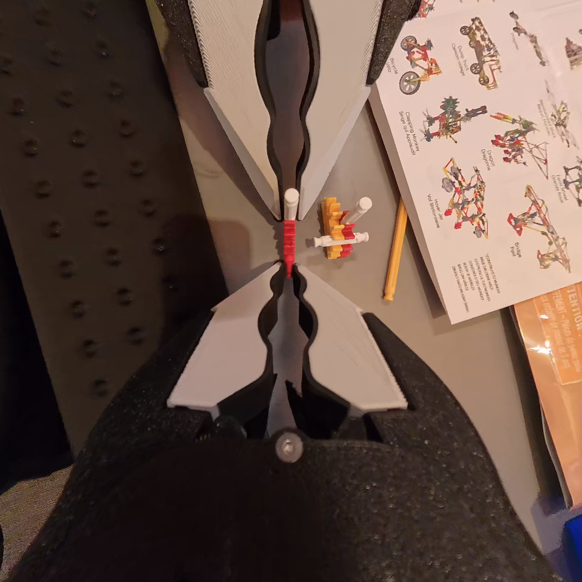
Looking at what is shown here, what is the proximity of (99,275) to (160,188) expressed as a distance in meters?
0.06

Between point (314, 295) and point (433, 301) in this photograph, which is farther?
point (433, 301)

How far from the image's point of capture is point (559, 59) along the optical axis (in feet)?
0.56

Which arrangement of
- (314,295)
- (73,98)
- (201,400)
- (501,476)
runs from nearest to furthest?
1. (201,400)
2. (314,295)
3. (73,98)
4. (501,476)

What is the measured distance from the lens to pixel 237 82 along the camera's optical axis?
91mm

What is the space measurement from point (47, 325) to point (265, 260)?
11.8 cm

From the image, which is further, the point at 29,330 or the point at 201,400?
the point at 29,330

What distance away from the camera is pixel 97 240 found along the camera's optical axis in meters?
0.13

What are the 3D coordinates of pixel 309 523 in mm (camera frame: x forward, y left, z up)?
(41, -3, -39)

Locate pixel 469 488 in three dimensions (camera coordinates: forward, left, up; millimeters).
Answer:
(49, -36, -39)

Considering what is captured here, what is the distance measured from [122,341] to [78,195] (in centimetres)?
7.9

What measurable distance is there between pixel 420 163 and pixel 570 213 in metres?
0.10

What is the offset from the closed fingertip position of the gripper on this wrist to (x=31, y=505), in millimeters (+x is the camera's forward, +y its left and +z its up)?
(674, 880, -740)

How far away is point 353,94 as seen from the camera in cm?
9.3

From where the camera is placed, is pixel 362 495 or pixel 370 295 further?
pixel 370 295

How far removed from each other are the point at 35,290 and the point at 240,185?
123mm

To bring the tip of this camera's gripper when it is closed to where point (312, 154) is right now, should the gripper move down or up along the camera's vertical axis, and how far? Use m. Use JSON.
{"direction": "up", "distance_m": 0.046}

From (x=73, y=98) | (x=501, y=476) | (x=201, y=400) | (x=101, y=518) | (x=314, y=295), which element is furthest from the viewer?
(x=501, y=476)

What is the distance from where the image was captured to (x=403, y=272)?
0.17 metres

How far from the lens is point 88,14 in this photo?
12.9 cm

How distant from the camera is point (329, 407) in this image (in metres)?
0.07

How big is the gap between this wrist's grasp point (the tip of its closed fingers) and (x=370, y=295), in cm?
5.6

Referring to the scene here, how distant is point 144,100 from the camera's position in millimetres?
133

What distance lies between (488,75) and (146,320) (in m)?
0.26

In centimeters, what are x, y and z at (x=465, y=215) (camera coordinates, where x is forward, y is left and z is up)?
(15.3, -10.9, 4.7)

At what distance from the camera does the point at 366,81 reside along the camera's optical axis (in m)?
0.09

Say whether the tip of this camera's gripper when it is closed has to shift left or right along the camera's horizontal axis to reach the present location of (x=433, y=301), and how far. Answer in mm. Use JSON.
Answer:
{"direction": "right", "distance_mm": 97}
